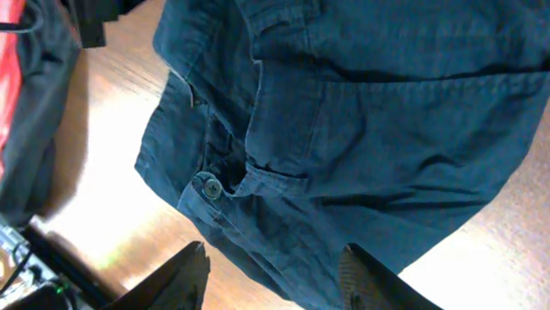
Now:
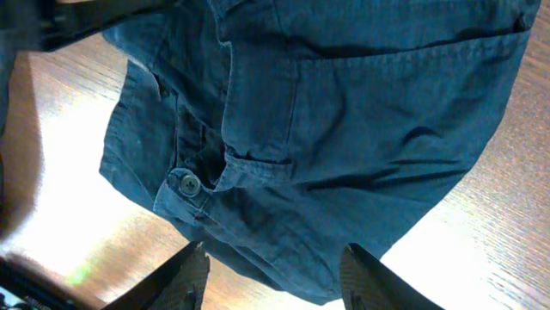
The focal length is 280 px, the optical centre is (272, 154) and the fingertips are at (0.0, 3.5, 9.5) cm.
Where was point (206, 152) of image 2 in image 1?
[230, 159]
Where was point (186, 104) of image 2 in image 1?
[216, 113]
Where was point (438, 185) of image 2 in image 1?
[455, 214]
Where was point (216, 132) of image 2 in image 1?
[241, 142]
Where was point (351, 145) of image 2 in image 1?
[366, 166]
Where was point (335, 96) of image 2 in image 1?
[355, 118]
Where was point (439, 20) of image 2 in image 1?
[465, 53]
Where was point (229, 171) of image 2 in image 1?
[248, 179]
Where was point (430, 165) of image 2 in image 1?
[448, 193]
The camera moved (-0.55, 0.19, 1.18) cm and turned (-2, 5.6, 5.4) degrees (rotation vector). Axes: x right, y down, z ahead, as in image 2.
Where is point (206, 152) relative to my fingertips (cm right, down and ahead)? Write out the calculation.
Match in image 1: (230, 159)
Lens distortion: small
With the camera's turn undone = (230, 159) rotated by (2, -5.6, -5.4) degrees = (202, 155)
Shift in x = 202 - 206 = -4 px, too small to triangulate
Estimated depth: about 24.7 cm
Right of the camera = (x - centre x) * depth / focal length = (206 - 272) * 24.7 / 280 = -5.8 cm
Down from the camera = (y - centre y) * depth / focal length = (152 - 154) * 24.7 / 280 = -0.2 cm
Offset = (right, down, depth) - fingertips = (-5.8, -0.2, 24.7) - (0.0, 3.5, 9.5) = (-5.8, -3.7, 15.2) cm
Would the fingertips close on that exact spot? no
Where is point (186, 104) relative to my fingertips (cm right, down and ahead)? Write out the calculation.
Match in image 1: (216, 113)
Lens distortion: small
With the camera's turn undone = (216, 113) rotated by (2, -5.6, -5.4) degrees = (182, 109)
Shift in y = 109 - 104 = 5 px, too small to triangulate
Estimated depth: about 20.5 cm
Right of the camera = (x - centre x) * depth / focal length = (186 - 272) * 20.5 / 280 = -6.3 cm
Down from the camera = (y - centre y) * depth / focal length = (104 - 154) * 20.5 / 280 = -3.7 cm
Offset = (right, down, depth) - fingertips = (-6.3, -3.7, 20.5) - (0.0, 3.5, 9.5) = (-6.3, -7.2, 11.0) cm
Would the fingertips close on that exact spot? no
